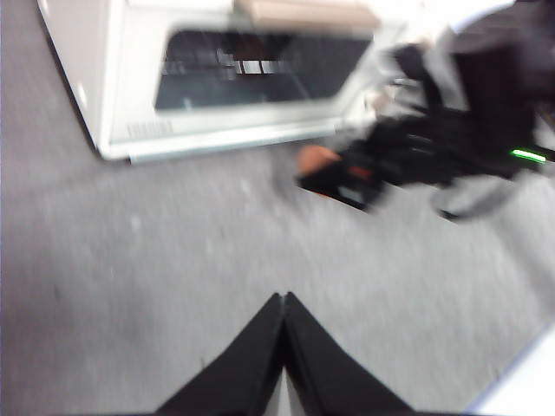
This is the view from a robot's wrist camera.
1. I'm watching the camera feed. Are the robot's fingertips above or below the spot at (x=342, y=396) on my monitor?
Above
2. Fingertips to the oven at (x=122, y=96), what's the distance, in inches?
9.9 inches
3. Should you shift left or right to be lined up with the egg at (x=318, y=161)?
Right
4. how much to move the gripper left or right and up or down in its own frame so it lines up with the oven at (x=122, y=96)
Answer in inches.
5.0 inches to the left; 1.8 inches up
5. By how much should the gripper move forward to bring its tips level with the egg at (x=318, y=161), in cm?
27.5 centimetres
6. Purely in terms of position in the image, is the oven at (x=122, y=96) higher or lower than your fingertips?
Higher
